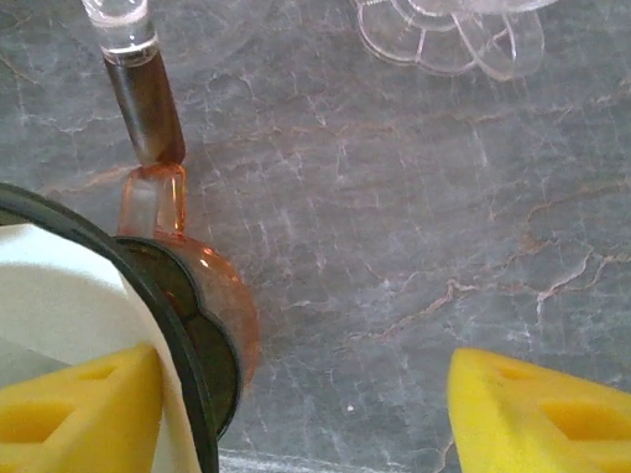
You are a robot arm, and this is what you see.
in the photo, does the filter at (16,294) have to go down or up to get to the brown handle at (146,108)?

up

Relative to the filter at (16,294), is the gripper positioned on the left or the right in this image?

right

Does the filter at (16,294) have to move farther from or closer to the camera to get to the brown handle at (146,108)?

farther

